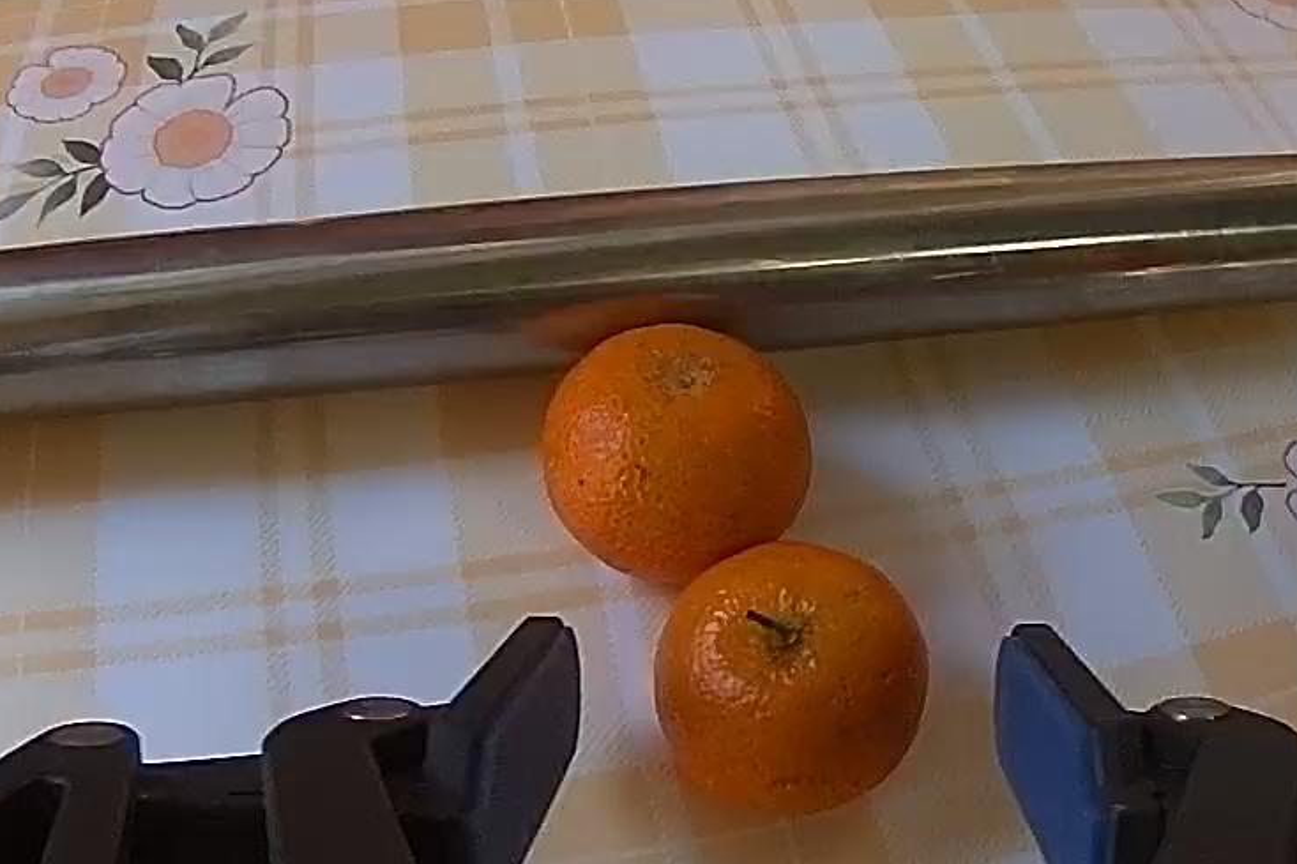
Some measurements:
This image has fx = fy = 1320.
A grasp on the fruit at x=788, y=659 requires a jaw opening of about 0.034 meters.
Comparing the fruit at x=788, y=659 and the long metal pole, the smaller distance from the camera belongs to the fruit.
The vector from the long metal pole at x=788, y=262 to the fruit at x=788, y=659 has a length of 0.068 meters.
